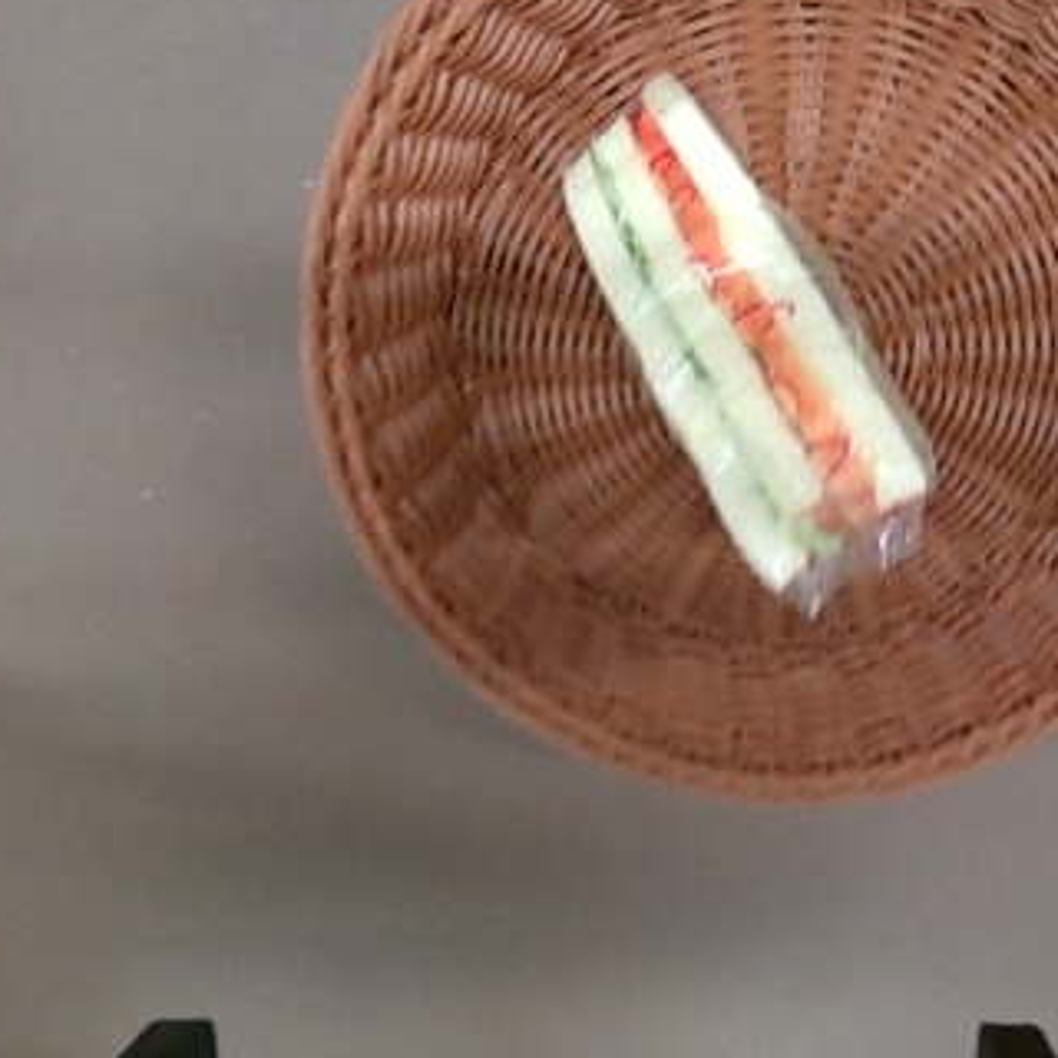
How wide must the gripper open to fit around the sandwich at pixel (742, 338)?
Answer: Approximately 2.2 in
